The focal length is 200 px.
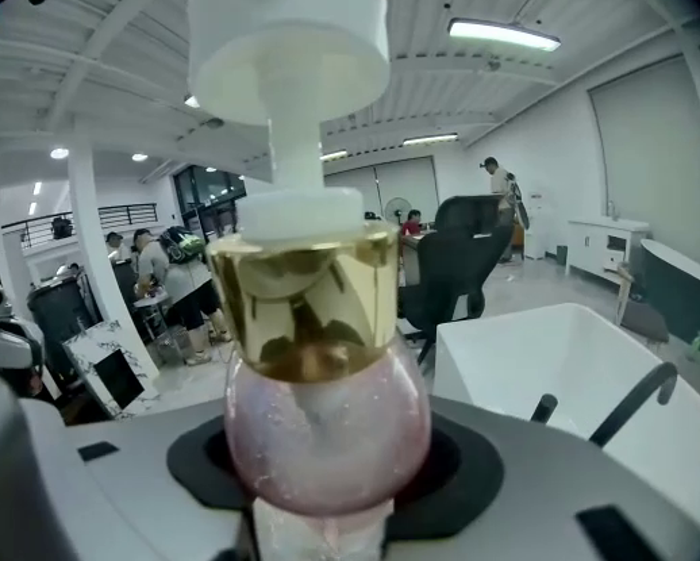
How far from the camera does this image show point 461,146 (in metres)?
4.89

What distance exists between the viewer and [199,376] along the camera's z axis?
1523 millimetres

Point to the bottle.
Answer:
(325, 421)

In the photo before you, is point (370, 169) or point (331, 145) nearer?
point (331, 145)

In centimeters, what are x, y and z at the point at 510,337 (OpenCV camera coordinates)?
(58.7, 19.8, 63.5)

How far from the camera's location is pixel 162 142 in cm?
191.4

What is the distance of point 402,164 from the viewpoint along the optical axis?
5302mm

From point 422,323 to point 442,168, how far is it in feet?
18.71

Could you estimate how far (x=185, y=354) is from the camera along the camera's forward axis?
71.14 inches

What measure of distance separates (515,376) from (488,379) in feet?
0.29

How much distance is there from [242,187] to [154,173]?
382.6 cm

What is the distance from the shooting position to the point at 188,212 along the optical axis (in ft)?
21.35

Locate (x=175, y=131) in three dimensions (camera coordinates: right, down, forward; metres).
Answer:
(-2.299, -2.069, 1.857)

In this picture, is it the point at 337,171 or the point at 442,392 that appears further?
the point at 337,171

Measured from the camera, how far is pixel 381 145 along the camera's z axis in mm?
4837

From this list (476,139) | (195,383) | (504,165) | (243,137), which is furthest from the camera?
(476,139)

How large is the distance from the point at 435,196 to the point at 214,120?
551.6 cm

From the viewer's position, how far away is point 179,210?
645.0 centimetres
